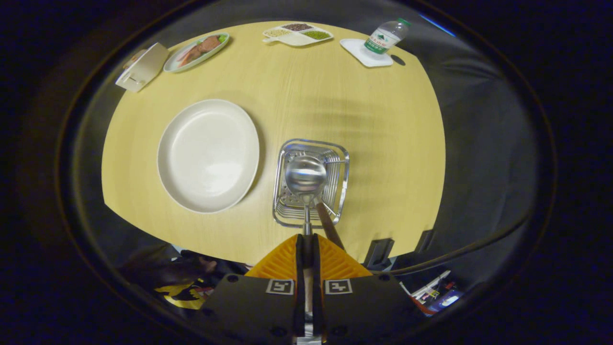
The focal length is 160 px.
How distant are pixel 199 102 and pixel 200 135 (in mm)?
72

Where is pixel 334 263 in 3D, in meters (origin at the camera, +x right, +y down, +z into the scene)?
(0.018, 0.067, 0.092)

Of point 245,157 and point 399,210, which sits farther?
point 399,210

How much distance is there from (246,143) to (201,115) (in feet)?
0.388

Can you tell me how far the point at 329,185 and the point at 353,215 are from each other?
0.263 feet

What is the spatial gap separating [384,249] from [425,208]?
0.156 metres

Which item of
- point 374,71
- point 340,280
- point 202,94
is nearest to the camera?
point 340,280

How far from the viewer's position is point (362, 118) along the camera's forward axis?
270 millimetres

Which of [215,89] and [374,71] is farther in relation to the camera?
[374,71]

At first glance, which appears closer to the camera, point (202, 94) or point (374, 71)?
point (202, 94)

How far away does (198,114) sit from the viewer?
21.1cm

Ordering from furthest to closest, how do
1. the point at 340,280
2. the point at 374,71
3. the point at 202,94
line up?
1. the point at 374,71
2. the point at 202,94
3. the point at 340,280

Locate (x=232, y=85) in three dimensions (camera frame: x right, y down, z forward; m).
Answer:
(-0.153, -0.215, 0.231)

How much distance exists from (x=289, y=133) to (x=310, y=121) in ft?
0.145

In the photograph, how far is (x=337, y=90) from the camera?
0.261 metres

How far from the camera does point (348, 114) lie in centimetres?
26.6

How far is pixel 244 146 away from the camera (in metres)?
0.237

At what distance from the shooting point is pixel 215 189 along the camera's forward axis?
236 mm

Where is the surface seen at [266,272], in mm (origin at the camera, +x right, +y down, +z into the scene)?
(-27, 68, 81)

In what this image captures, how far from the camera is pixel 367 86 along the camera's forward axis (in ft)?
0.885

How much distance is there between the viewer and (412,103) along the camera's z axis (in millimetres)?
289

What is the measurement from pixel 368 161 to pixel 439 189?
0.251m

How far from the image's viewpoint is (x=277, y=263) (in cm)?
9.3
